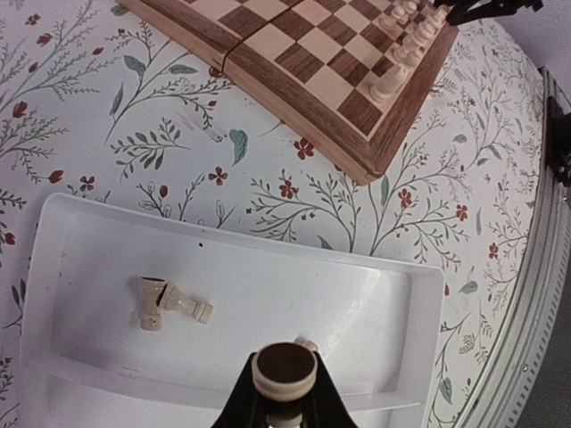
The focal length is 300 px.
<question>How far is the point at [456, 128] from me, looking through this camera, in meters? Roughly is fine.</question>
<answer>Close to 0.29 m.</answer>
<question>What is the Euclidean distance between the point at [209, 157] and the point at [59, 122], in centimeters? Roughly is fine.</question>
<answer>Estimated: 12 cm.</answer>
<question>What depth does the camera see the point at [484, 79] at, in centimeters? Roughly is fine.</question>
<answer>Estimated at 33 cm.</answer>
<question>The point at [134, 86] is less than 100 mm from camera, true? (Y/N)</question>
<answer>N.</answer>
